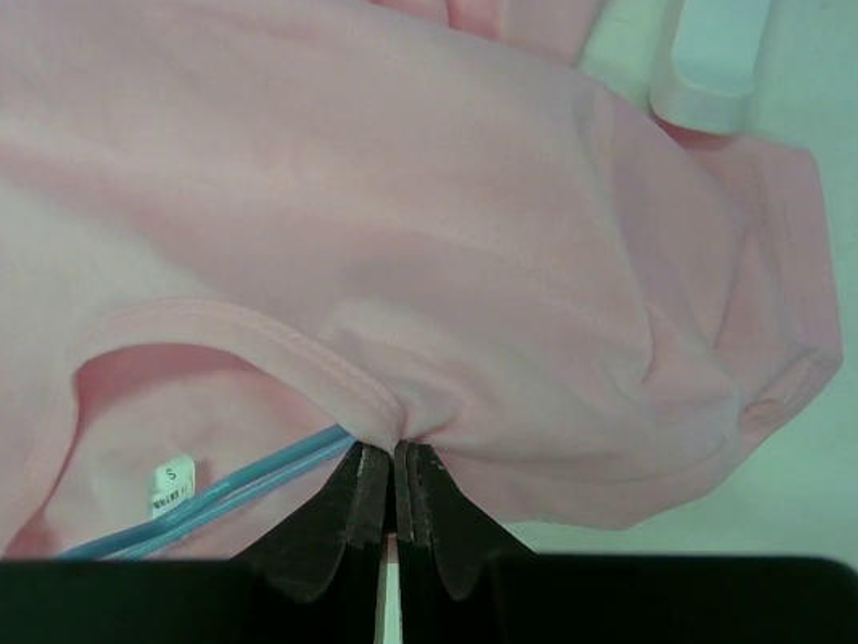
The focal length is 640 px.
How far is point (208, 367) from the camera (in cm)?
24.4
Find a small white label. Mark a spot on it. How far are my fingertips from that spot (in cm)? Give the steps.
Where the fingertips would meet: pixel (392, 456), depth ≈ 14.9 cm
Small white label: pixel (168, 485), depth ≈ 24.7 cm
Forward = object depth - fingertip depth = 24.7 - 14.9 = 9.8 cm
Right of the fingertips ≈ -8.8 cm
Down from the fingertips ≈ 2.5 cm
Straight-line distance = √(forward² + right² + down²) = √(9.8² + (-8.8)² + 2.5²) = 13.4 cm
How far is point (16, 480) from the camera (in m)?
0.250
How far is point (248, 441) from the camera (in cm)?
24.6
